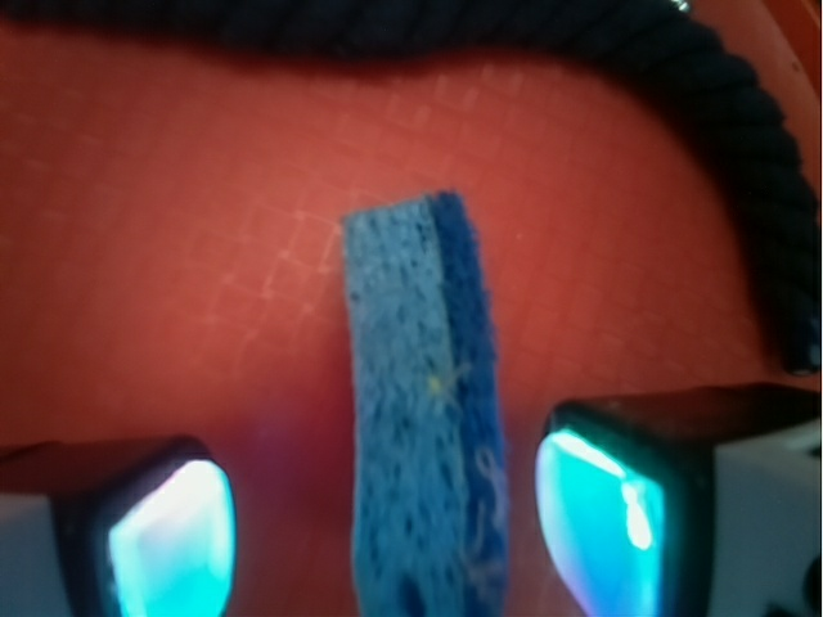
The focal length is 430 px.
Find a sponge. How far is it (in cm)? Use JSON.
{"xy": [430, 539], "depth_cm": 5.4}
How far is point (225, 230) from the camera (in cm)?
7.9
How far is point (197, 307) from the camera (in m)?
0.077
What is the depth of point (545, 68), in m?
0.090
